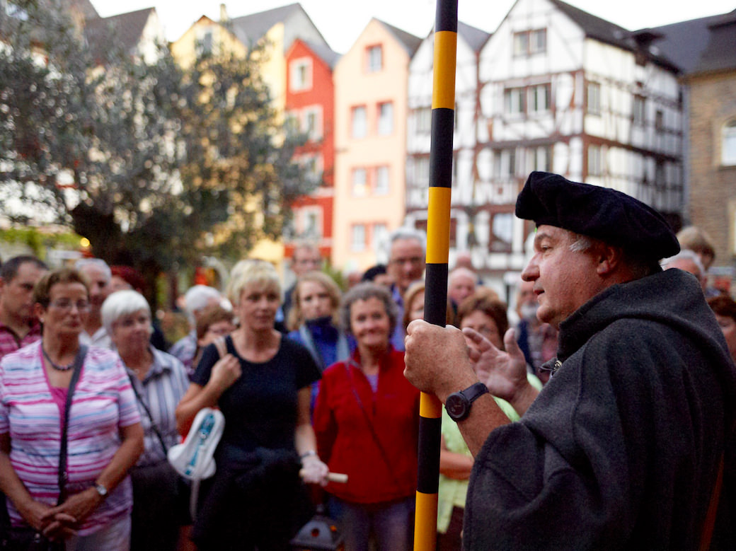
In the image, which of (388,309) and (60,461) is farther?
(388,309)

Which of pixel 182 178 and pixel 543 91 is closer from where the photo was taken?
pixel 182 178

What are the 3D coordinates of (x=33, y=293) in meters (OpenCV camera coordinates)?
(-1.78, 0.09, 3.78)

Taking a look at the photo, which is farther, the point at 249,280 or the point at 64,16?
the point at 64,16

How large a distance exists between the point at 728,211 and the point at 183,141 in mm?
21110

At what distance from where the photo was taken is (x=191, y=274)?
1490 cm

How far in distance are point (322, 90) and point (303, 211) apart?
219 inches

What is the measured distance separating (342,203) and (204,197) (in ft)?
63.5

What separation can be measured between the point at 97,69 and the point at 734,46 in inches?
943

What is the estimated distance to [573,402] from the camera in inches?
59.9

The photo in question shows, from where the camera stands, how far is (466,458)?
3.57m

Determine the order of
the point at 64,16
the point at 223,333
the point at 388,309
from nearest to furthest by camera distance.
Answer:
the point at 388,309 → the point at 223,333 → the point at 64,16

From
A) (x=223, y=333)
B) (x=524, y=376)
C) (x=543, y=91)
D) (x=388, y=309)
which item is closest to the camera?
(x=524, y=376)

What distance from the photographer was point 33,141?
10.2 meters

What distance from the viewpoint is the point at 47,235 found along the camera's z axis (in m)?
13.8

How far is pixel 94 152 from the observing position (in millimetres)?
11414

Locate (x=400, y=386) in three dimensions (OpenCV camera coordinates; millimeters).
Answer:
(183, 618, 3953)

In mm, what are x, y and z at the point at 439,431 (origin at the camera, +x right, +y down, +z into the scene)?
(191, 419, 1912)

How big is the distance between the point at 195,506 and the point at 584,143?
23667mm

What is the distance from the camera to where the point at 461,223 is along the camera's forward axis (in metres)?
28.4

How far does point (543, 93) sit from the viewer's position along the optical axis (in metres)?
26.3

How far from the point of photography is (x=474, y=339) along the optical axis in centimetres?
256

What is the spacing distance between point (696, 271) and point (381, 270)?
281cm
